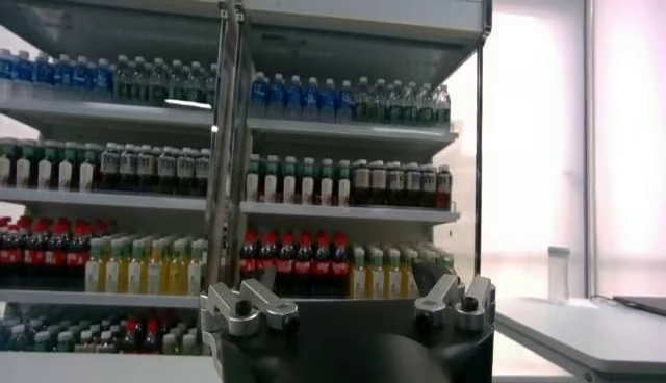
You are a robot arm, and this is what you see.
> How far would I have to move to get from the spot at x=477, y=34 to the spot at x=587, y=267 in a straight line? I need it in cm.
160 cm.
> depth of the spot at x=42, y=127
I need it in cm.
154 cm.
> how far away is the spot at x=546, y=34 from the spot at x=290, y=24
I need it in cm.
169 cm.
> Tell me the distance between the camera and the spot at x=587, y=267. I need it in cm.
204 cm.
> The spot at x=290, y=24 closer than 60 cm to the lens? Return a boolean.
False
